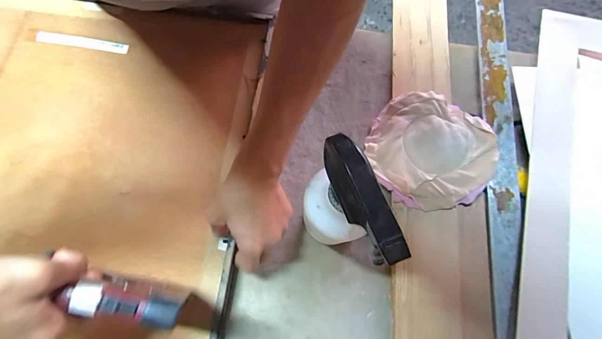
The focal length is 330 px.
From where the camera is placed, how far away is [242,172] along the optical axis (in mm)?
328

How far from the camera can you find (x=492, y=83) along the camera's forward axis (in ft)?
1.438

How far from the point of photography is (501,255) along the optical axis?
0.391 meters

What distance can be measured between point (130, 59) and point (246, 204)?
0.299 metres

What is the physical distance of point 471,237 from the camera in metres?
0.404

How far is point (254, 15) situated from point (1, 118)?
14.30 inches

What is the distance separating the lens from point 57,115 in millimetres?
435

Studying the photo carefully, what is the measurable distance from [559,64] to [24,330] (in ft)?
2.094

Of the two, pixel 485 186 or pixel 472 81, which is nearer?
pixel 485 186

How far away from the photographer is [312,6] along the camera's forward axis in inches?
10.95

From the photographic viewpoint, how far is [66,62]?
461 millimetres

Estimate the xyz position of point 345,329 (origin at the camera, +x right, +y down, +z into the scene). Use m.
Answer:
(0.053, 0.190, 0.390)

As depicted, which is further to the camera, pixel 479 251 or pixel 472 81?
pixel 472 81

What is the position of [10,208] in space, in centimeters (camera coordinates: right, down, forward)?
(-35.4, 4.7, 40.0)

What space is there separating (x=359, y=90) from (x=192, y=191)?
26.8 centimetres

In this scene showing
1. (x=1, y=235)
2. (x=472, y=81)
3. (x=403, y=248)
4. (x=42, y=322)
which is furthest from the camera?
(x=472, y=81)

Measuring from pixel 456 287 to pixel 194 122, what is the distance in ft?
1.284

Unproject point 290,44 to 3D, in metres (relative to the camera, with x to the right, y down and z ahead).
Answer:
(-0.009, -0.111, 0.294)

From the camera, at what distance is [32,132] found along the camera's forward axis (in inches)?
16.82

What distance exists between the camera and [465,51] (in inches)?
18.86

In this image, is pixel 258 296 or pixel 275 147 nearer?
pixel 275 147

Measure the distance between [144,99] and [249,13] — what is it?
0.633 ft

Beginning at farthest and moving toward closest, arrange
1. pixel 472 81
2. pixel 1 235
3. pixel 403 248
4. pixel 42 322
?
pixel 472 81 → pixel 1 235 → pixel 42 322 → pixel 403 248
